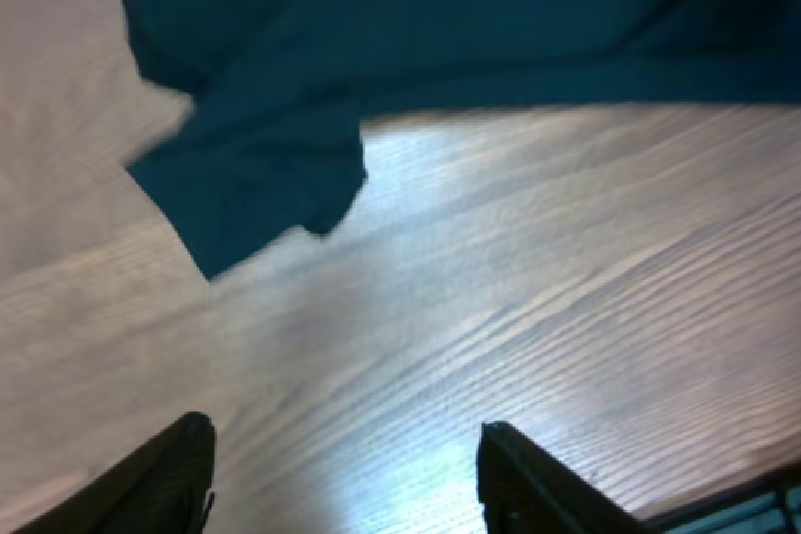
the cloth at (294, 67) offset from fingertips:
4.2 cm to the left, 4.8 cm up, 32.1 cm forward
